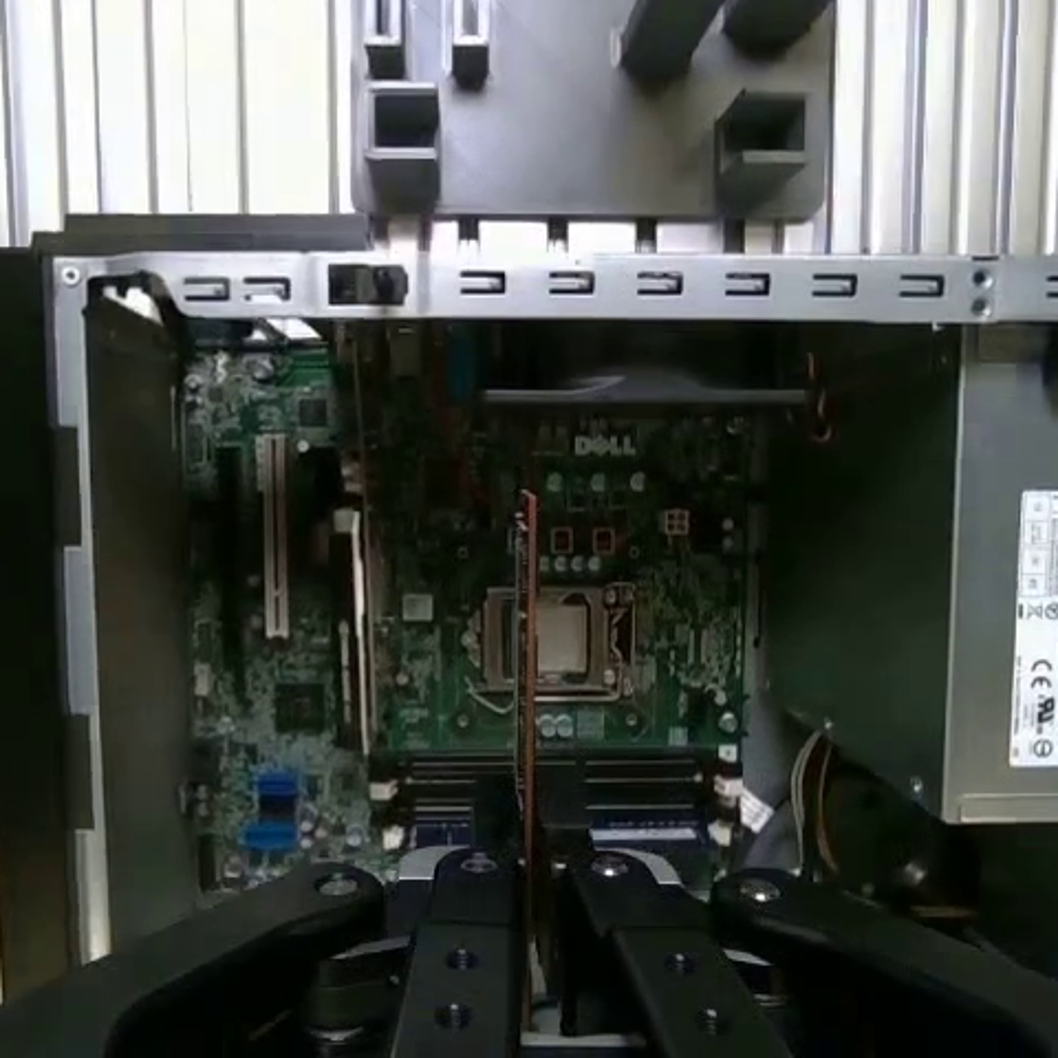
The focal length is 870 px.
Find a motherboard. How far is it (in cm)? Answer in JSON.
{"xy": [360, 486], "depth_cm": 31.6}
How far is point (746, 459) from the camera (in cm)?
37.9
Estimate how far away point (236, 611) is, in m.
0.38
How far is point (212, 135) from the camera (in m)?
0.38
